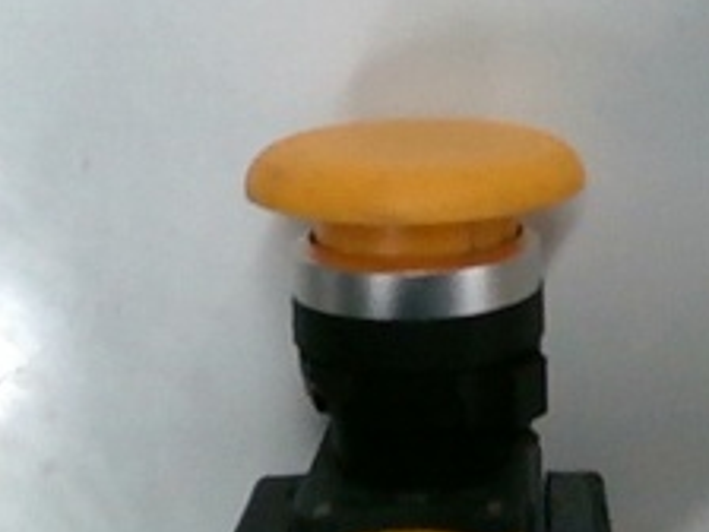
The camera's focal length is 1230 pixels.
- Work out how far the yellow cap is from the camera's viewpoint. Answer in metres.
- It's roughly 0.132 meters from the lens.
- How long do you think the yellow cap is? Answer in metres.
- Estimated 0.037 meters.
